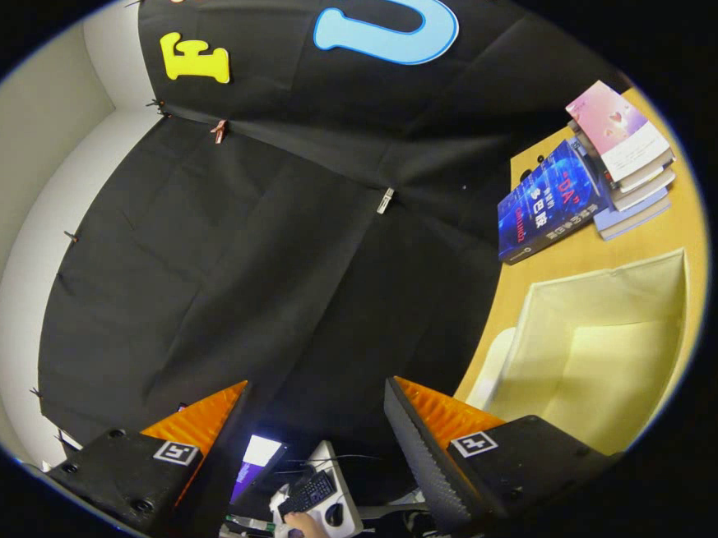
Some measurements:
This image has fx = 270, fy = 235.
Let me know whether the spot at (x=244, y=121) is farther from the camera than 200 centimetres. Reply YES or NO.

NO

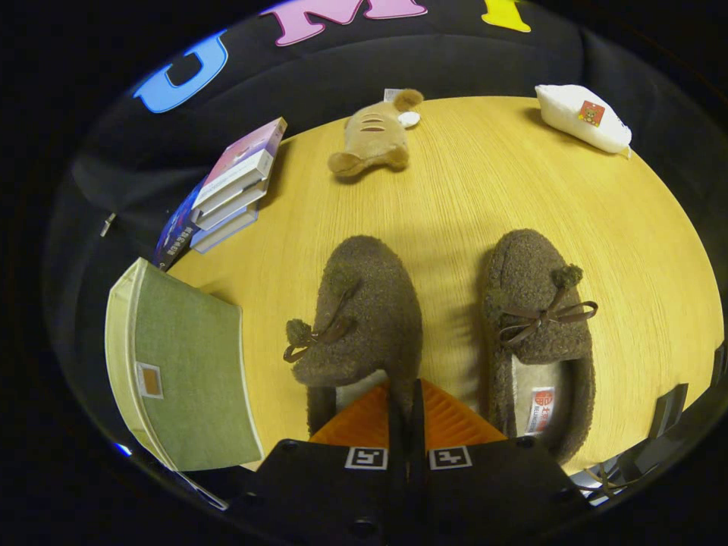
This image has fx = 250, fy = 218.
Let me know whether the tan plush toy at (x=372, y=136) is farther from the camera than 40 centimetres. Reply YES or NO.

NO

